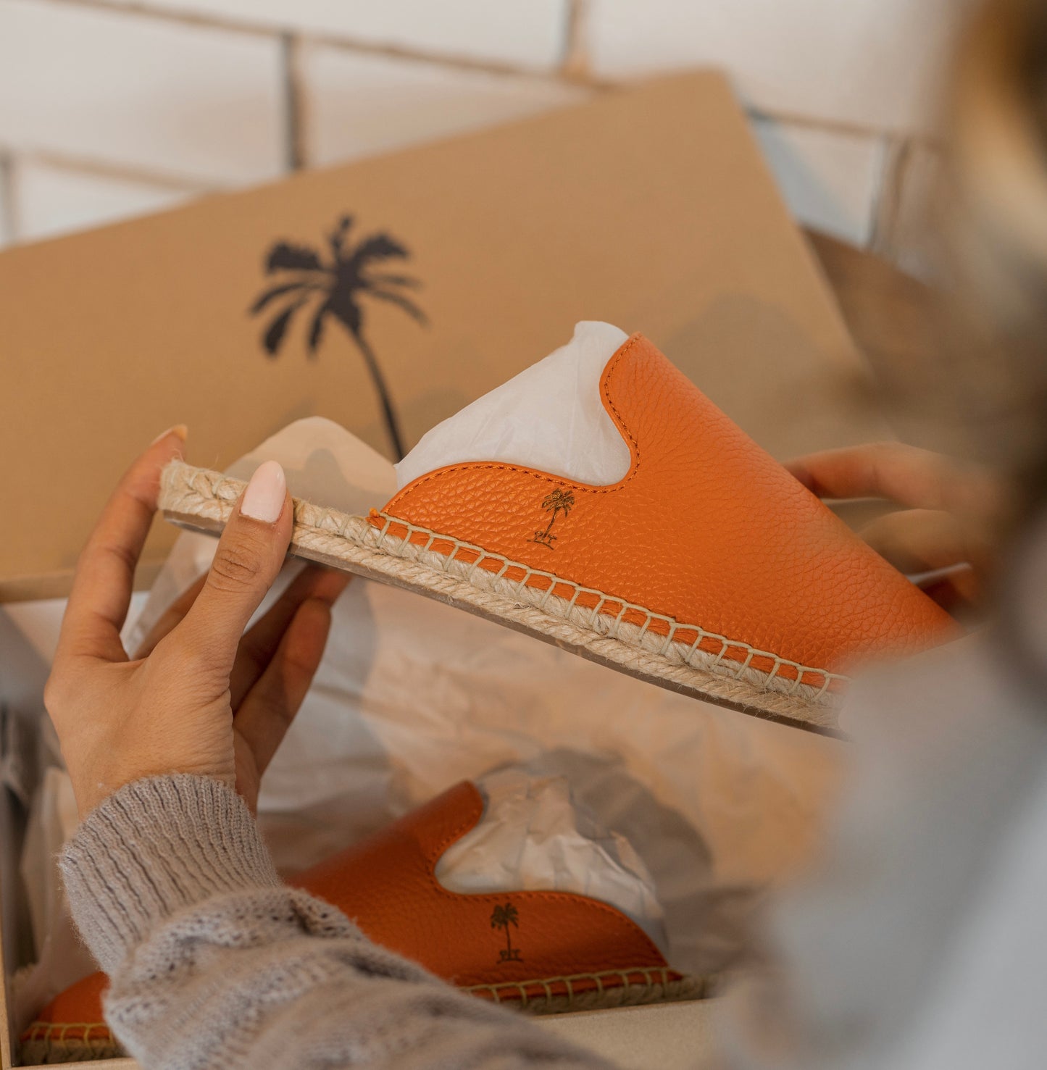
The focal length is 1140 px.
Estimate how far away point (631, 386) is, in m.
0.36
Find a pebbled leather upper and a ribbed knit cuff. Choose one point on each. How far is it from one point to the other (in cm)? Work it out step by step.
Pebbled leather upper: pixel (442, 920), depth: about 38.8 cm
Ribbed knit cuff: pixel (157, 858), depth: about 31.9 cm
Offset in the image plane: about 8.5 cm
Depth offset = 38.8 - 31.9 = 6.9 cm
Distance = sqrt(offset in the image plane^2 + depth offset^2) = sqrt(8.5^2 + 6.9^2) = 10.9 cm
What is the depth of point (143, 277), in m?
0.54
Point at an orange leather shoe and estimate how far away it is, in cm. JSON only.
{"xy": [637, 554], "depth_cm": 35.2}
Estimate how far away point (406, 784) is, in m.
0.47
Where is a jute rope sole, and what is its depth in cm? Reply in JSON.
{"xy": [506, 995], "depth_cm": 37.6}
